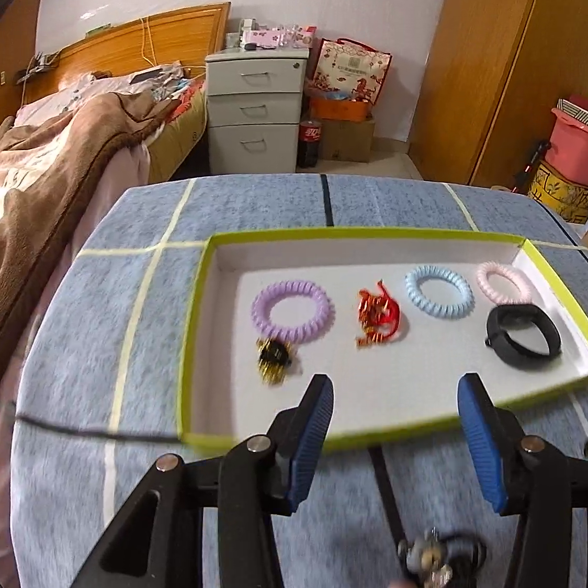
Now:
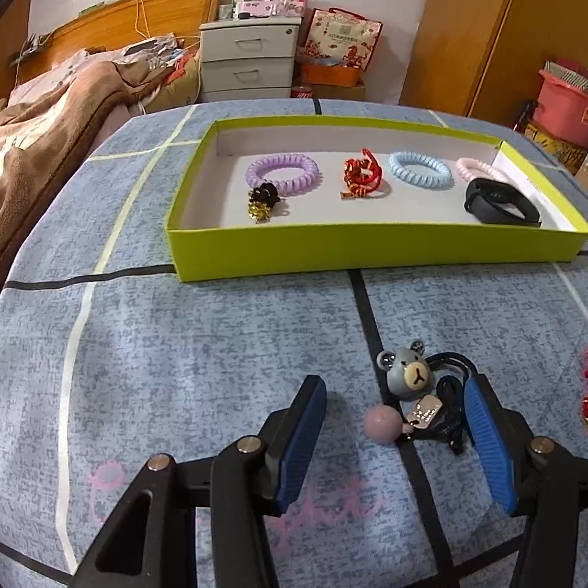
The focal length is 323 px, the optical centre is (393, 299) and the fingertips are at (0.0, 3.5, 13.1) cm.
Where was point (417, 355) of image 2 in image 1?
[433, 542]
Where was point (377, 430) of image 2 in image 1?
out of view
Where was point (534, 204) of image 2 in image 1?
[556, 324]
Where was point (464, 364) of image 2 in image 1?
[477, 540]
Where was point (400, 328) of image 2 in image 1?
[419, 507]
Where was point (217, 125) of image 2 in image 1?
[216, 240]
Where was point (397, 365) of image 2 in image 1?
[415, 552]
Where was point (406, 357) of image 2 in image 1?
[423, 546]
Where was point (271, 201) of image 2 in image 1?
[283, 360]
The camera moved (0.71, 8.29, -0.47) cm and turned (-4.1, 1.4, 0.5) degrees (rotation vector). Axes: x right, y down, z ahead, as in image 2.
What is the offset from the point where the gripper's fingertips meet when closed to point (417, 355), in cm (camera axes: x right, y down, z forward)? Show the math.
In image 1: (433, 542)
Lens distortion: too large to triangulate
Estimated depth ~ 13.5 cm
Right of the camera = (x - centre x) * depth / focal length = (417 - 393) * 13.5 / 323 = 1.0 cm
Down from the camera = (y - centre y) * depth / focal length = (355 - 299) * 13.5 / 323 = 2.3 cm
From the fingertips = (right, down, depth) - fingertips = (1.0, 2.3, 13.5) - (0.0, 3.5, 13.1) = (1.0, -1.2, 0.4) cm
Would the fingertips close on that exact spot? maybe
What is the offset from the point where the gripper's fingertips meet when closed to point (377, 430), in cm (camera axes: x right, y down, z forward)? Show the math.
In image 1: out of view, so can't triangulate
Estimated depth ~ 11.3 cm
Right of the camera ~ -0.6 cm
Down from the camera ~ 4.9 cm
From the fingertips = (right, down, depth) - fingertips = (-0.6, 4.9, 11.3) - (0.0, 3.5, 13.1) = (-0.6, 1.4, -1.8) cm
Would the fingertips close on that exact spot? yes
